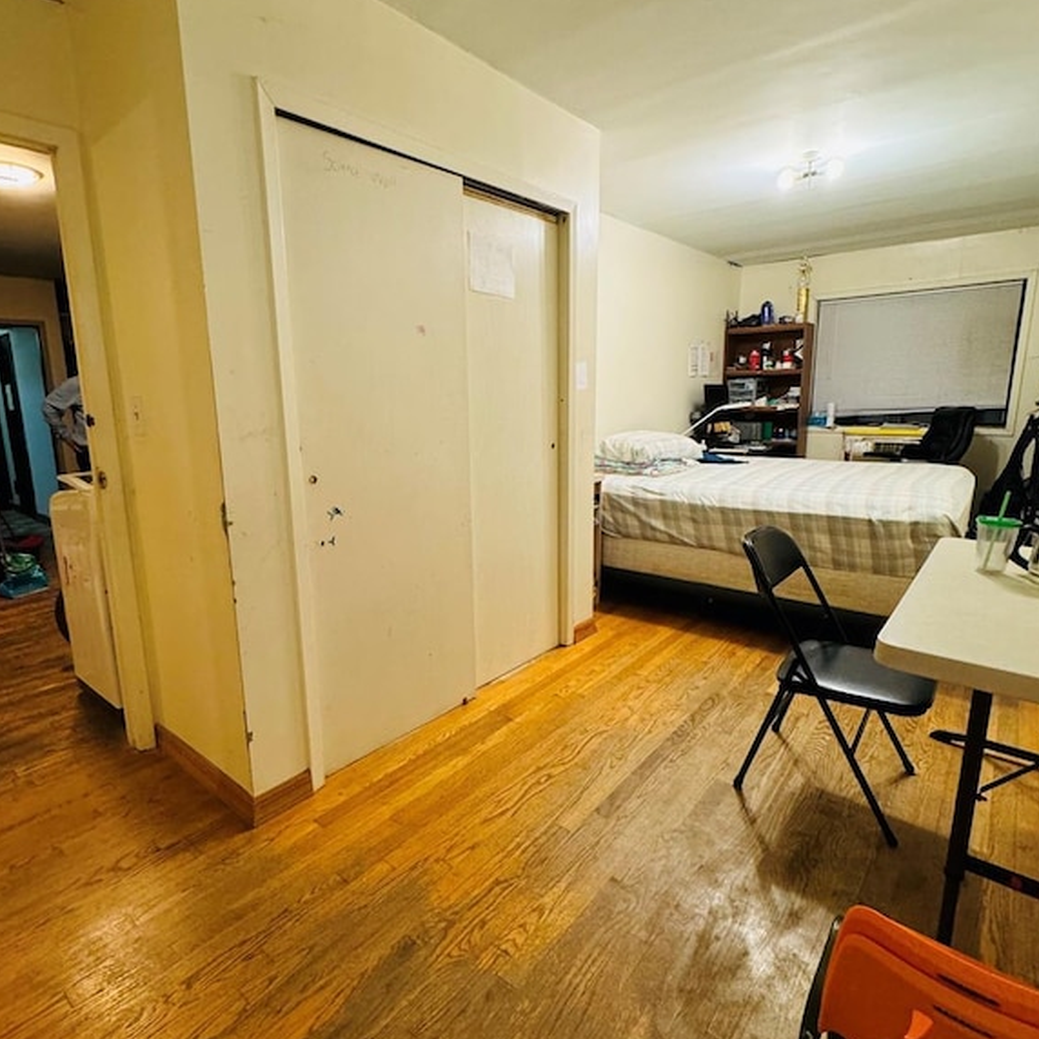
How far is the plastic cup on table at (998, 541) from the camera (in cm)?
158.1
